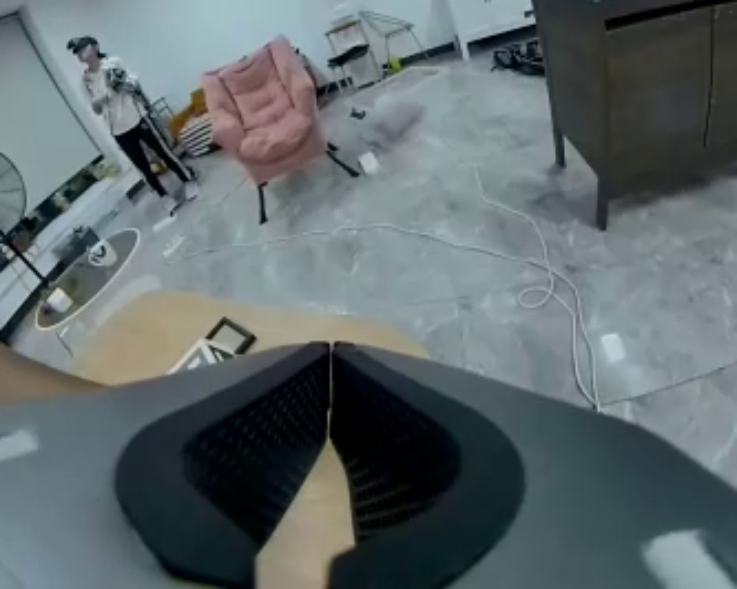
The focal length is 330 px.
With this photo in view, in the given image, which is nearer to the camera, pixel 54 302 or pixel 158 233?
pixel 54 302

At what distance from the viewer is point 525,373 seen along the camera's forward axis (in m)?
0.903

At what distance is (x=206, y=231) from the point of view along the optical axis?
6.854 feet

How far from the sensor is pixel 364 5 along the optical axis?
249.7cm

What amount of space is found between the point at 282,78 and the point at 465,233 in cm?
147.0

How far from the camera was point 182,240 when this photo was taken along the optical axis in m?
2.132

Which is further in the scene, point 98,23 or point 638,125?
point 98,23

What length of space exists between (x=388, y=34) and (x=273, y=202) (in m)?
2.045

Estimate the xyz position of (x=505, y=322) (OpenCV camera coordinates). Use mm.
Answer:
(411, 95, 1013)

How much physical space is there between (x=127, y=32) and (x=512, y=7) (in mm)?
4434

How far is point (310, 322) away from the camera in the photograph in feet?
2.138

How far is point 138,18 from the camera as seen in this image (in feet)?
8.274

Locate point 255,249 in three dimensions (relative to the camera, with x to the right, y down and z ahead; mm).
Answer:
(-606, -227, 1741)

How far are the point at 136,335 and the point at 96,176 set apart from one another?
378.0 cm

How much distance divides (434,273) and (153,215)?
2.708m

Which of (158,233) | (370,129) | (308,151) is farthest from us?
(158,233)

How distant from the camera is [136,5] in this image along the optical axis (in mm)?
2395

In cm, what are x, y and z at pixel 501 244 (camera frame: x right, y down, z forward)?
(48.4, -16.4, 118.7)

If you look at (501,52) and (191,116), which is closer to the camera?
(501,52)

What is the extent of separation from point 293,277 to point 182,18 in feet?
11.785

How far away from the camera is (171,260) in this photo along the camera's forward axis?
199.5 centimetres

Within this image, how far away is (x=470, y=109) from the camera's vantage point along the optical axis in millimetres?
1896

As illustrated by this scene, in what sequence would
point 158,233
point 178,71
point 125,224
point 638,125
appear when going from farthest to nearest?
point 178,71
point 125,224
point 158,233
point 638,125
